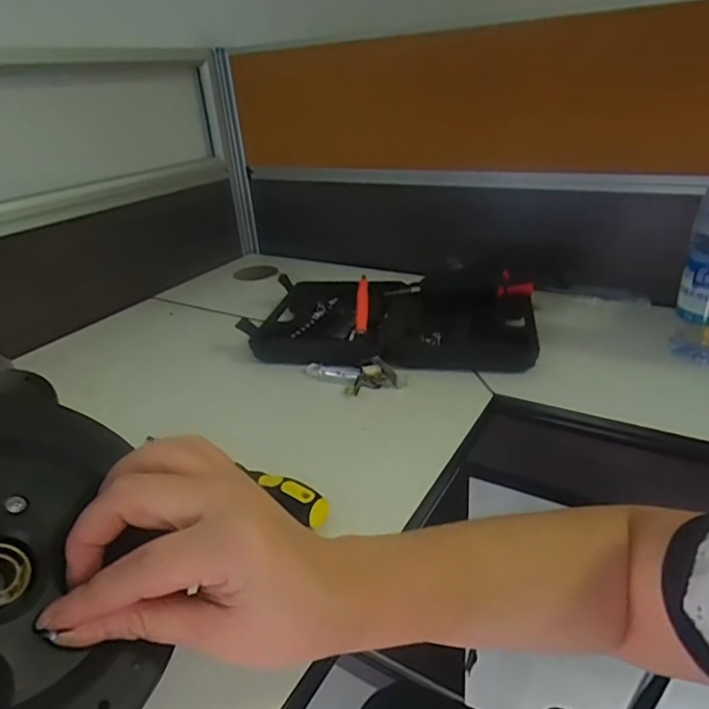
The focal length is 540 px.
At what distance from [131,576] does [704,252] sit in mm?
574

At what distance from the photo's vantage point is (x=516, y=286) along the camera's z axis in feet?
2.306

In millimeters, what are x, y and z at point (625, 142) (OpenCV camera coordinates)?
(363, -284, 723)

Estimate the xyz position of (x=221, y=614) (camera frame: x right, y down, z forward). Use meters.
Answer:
(-0.052, 0.100, 0.208)

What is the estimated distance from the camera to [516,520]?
331mm

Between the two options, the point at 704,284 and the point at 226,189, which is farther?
the point at 226,189

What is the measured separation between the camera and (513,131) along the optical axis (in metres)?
0.658

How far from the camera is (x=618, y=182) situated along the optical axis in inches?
26.32

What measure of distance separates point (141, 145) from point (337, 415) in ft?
2.690

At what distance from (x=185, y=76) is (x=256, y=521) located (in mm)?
949

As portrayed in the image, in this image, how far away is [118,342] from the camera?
2.449 feet

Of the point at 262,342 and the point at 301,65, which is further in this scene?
the point at 301,65

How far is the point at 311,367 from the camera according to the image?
631 mm

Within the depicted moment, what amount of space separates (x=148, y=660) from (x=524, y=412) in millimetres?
427

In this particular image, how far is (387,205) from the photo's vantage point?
0.881 meters

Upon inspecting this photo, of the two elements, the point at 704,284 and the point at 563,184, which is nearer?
the point at 704,284

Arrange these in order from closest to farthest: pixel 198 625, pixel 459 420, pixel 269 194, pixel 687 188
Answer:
pixel 198 625 < pixel 459 420 < pixel 687 188 < pixel 269 194

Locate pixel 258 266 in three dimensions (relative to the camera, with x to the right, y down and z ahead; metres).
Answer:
(-0.173, -0.159, 0.974)

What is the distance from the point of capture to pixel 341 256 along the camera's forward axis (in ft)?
3.409

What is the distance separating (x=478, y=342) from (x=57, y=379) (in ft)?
1.691

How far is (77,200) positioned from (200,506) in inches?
29.17

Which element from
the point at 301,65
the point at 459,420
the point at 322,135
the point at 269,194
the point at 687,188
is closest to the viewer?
the point at 459,420

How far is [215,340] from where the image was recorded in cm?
71.1
